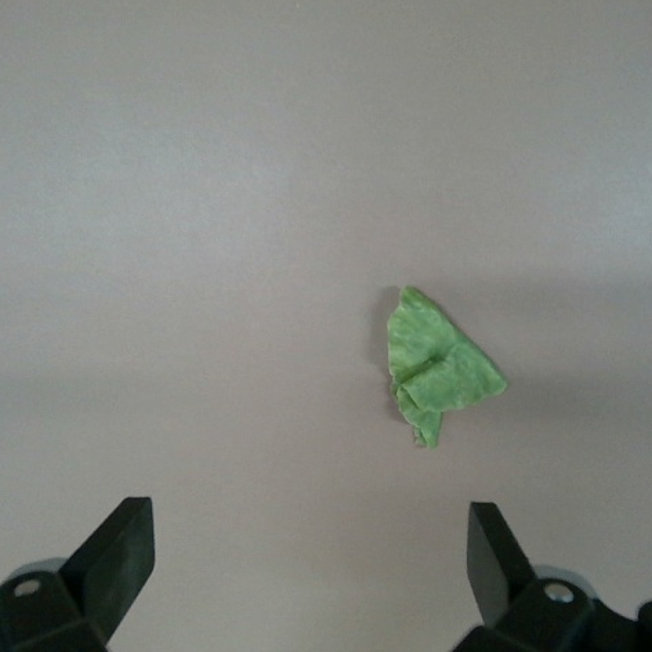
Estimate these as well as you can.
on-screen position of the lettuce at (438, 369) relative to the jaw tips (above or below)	Above
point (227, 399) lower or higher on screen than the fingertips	Higher
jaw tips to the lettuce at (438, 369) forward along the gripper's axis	291 millimetres
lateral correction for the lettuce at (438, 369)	Right
